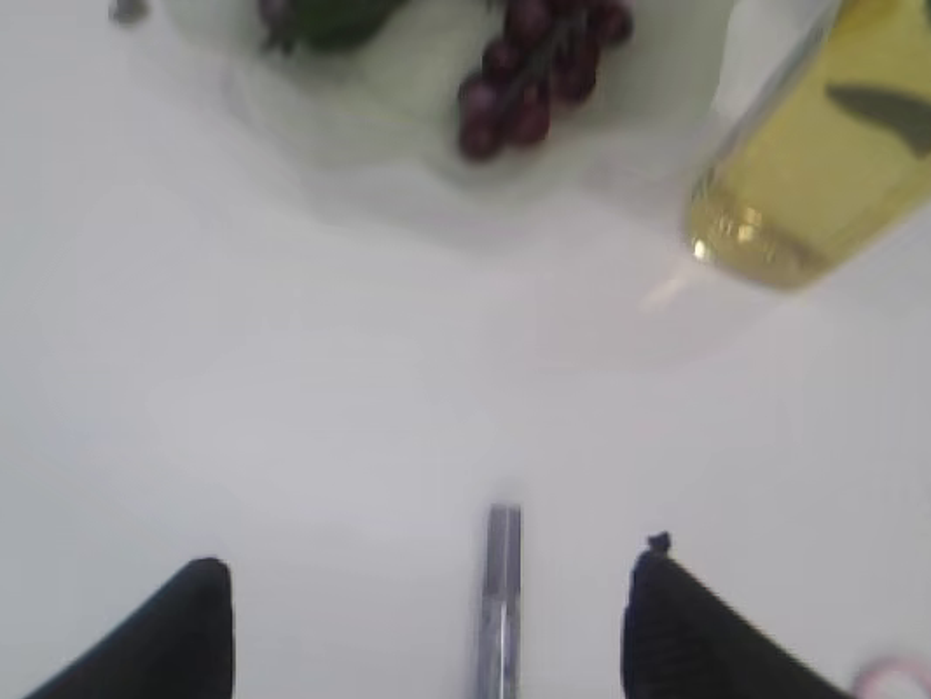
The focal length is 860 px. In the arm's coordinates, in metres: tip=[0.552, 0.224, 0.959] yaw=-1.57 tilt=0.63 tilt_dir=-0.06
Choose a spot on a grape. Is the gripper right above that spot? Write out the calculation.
Grape: at (503, 60)
Going straight down, the gripper lands at: (400, 633)
Error right in the image ≈ 0.037 m
Error up in the image ≈ 0.213 m
Image right, in the arm's axes = (cos(yaw), sin(yaw)) = (cos(-1.57), sin(-1.57)) = (0.001, -1.000)
Image up, in the arm's axes = (-sin(yaw), cos(yaw)) = (1.000, 0.001)
Move = error right * image right + error up * image up = 0.037 * (0.001, -1.000) + 0.213 * (1.000, 0.001) = (0.213, -0.037) m
New position = tip + move = (0.552, 0.224) + (0.213, -0.037) = (0.765, 0.187) m
Distance to move = sqrt(0.213^2 + (-0.037)^2) = 0.216 m
Lined up (within 0.02 m)? 0.216 >= 0.02, so no
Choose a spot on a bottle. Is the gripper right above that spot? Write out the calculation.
Bottle: at (860, 131)
Going straight down, the gripper lands at: (400, 633)
Error right in the image ≈ 0.125 m
Error up in the image ≈ 0.138 m
Image right, in the arm's axes = (cos(yaw), sin(yaw)) = (cos(-1.57), sin(-1.57)) = (0.001, -1.000)
Image up, in the arm's axes = (-sin(yaw), cos(yaw)) = (1.000, 0.001)
Move = error right * image right + error up * image up = 0.125 * (0.001, -1.000) + 0.138 * (1.000, 0.001) = (0.138, -0.125) m
New position = tip + move = (0.552, 0.224) + (0.138, -0.125) = (0.690, 0.099) m
Distance to move = sqrt(0.138^2 + (-0.125)^2) = 0.186 m
Lined up (within 0.02 m)? 0.186 >= 0.02, so no
